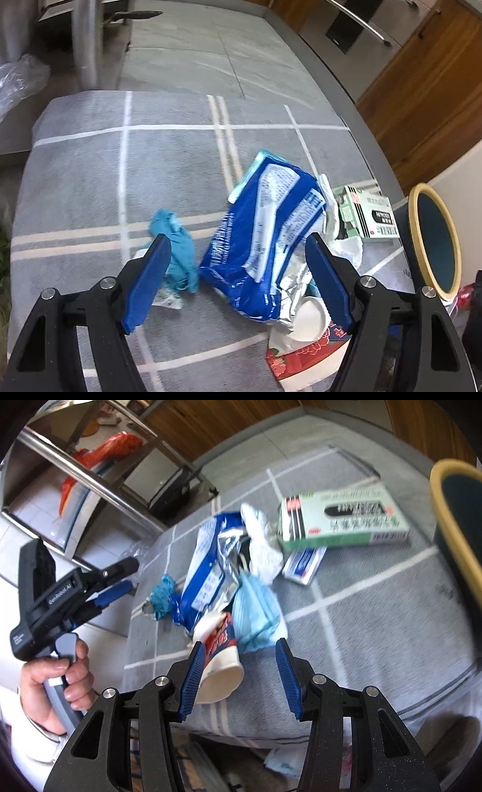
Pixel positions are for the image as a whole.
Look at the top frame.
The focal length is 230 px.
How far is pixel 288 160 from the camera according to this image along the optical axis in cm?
29.6

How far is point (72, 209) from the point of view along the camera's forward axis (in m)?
0.170

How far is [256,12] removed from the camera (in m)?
1.196

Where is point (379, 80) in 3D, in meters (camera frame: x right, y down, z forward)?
(0.509, -0.411, 0.630)

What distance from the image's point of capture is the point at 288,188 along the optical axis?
21.8 centimetres

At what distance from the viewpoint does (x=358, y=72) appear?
2.331 feet

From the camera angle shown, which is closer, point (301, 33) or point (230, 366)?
point (230, 366)

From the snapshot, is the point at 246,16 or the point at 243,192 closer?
the point at 243,192

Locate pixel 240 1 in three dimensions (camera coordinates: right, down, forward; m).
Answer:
(0.002, -1.290, 1.091)

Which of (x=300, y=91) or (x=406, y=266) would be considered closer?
(x=406, y=266)

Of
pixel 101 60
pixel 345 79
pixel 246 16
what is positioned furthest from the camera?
pixel 246 16

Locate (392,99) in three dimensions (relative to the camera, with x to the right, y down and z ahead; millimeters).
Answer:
(531, -322, 600)

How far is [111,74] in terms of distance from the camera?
1.351 feet

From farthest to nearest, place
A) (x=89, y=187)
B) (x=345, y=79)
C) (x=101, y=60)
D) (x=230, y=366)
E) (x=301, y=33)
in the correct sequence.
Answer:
(x=301, y=33) > (x=345, y=79) > (x=101, y=60) > (x=89, y=187) > (x=230, y=366)

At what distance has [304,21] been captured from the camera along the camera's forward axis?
91.6 centimetres

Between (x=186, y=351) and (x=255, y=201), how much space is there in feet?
0.492

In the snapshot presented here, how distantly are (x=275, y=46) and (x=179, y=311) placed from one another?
4.181ft

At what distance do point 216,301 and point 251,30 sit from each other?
134.8cm

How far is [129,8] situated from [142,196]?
70.5 centimetres

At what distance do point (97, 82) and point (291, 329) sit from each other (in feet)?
1.181

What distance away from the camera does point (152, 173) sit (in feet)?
0.719

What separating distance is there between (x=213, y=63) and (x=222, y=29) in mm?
405

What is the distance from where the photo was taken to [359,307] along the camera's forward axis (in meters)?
0.063
